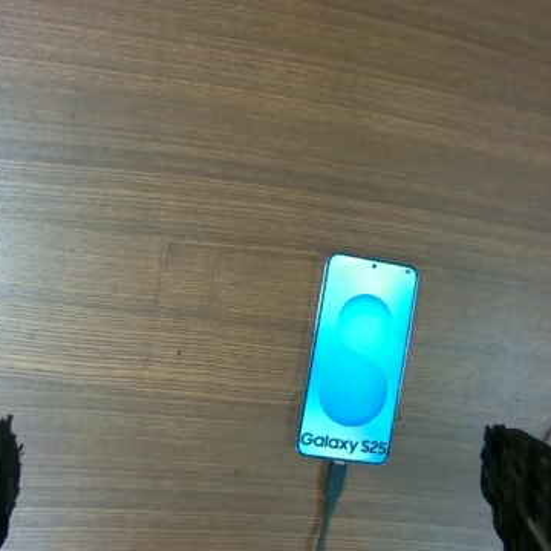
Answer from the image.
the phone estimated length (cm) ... 14.5
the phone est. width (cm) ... 6.9
